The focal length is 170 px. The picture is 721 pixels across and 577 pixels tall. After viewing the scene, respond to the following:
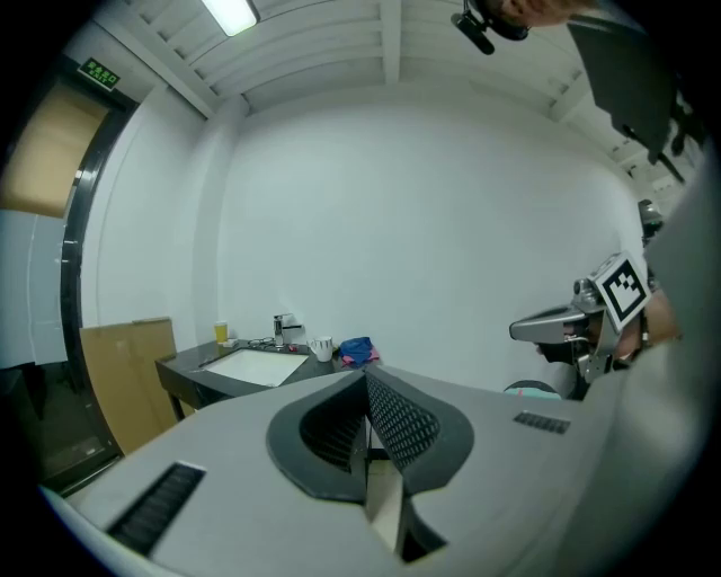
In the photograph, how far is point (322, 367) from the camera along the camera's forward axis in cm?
60.9

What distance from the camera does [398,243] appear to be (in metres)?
0.86

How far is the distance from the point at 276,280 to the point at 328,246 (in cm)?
35.9

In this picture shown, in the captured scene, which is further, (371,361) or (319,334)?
(319,334)

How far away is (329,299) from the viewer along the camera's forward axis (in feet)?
2.90

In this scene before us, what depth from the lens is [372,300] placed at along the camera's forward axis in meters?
0.87

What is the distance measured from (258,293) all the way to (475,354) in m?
1.30

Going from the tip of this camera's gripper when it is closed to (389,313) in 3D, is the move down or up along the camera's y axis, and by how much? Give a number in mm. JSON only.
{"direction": "down", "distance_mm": 91}

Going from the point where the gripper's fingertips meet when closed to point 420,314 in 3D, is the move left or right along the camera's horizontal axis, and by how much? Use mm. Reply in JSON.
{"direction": "right", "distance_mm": 284}

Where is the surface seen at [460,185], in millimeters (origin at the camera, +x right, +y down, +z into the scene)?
(562, -588, 833)

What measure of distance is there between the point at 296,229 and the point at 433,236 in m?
0.75

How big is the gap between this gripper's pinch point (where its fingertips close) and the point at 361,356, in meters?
0.60

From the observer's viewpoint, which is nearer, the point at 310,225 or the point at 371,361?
the point at 371,361

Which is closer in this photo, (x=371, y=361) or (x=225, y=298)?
(x=371, y=361)

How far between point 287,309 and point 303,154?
99.1 centimetres

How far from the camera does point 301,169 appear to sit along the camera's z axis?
3.005 ft

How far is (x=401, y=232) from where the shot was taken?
2.819 ft

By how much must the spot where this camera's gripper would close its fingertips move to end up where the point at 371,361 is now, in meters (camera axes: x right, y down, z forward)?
(0.022, 0.257, 0.555)

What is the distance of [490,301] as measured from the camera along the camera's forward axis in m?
0.81

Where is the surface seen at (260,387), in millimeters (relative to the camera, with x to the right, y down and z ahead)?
(-329, 324, 447)

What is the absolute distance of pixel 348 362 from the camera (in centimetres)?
64.4

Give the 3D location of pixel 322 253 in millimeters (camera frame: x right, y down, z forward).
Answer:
(-222, -177, 893)

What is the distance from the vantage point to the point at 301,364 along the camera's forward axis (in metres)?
0.64

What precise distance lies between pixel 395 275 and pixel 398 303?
0.14 metres

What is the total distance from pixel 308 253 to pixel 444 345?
0.89 metres
